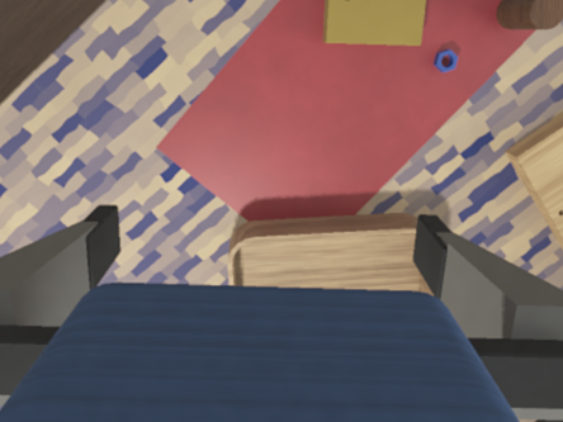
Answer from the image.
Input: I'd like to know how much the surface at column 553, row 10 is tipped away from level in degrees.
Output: 0°.
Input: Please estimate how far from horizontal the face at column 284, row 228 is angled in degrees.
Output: 90°.
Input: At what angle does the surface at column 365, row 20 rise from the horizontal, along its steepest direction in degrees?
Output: 0°.
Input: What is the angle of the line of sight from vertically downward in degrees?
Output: 20°.
